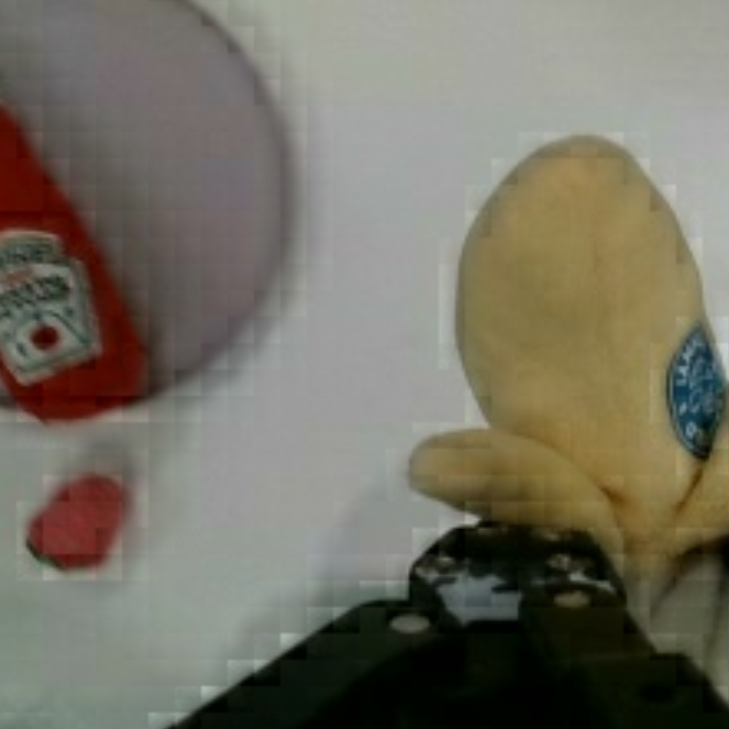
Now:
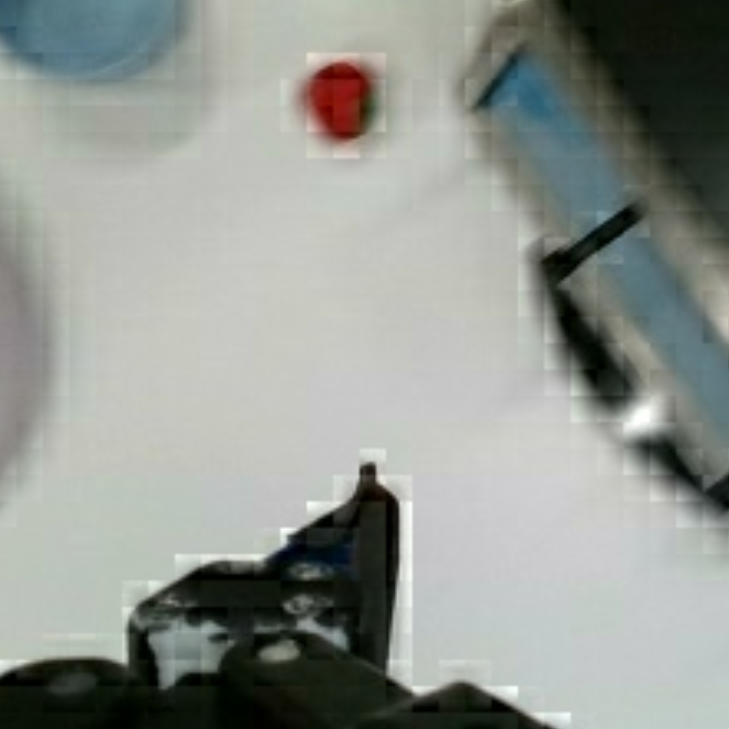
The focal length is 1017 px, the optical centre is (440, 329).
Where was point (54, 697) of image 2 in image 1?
on the gripper
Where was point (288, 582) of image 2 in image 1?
on the gripper
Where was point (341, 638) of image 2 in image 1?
on the gripper
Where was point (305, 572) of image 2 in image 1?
on the gripper
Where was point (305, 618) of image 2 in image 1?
on the gripper
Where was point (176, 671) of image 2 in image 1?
on the gripper
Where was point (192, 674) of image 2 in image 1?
on the gripper
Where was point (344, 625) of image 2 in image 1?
on the gripper
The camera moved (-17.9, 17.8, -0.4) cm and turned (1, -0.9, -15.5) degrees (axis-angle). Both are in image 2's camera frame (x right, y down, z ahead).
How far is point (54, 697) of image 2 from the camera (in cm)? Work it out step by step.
Same point in image 1: it moves with the camera, so can't triangulate
Depth by eye ≈ 9.1 cm
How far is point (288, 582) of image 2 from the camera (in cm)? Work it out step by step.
Same point in image 1: it moves with the camera, so can't triangulate
Depth by eye ≈ 12.0 cm
